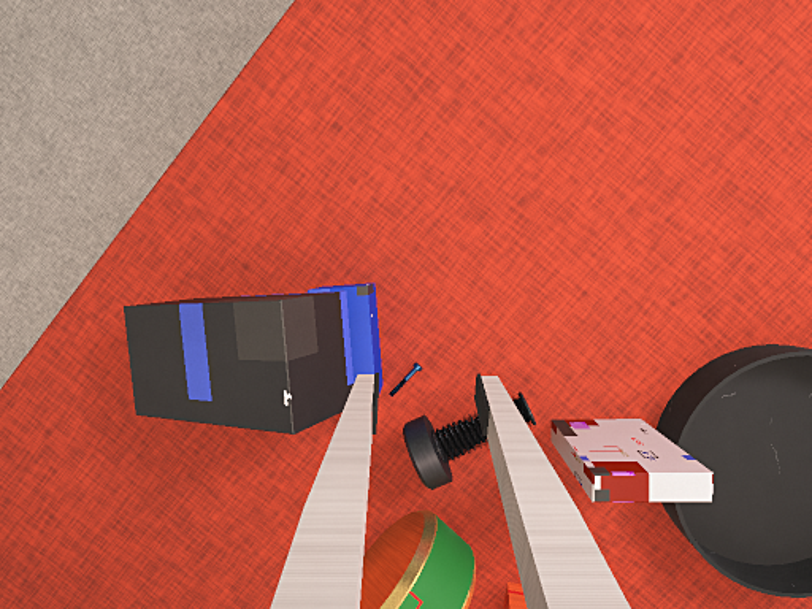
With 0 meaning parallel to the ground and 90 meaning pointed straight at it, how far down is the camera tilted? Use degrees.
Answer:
85
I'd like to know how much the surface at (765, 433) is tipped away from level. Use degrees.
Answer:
0
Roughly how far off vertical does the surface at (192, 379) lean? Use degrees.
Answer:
63
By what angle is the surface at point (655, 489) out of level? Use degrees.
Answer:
0
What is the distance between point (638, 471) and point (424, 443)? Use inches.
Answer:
4.0
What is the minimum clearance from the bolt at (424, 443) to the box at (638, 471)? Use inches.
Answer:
0.5
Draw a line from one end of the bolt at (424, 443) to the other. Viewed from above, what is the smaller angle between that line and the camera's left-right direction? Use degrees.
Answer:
25
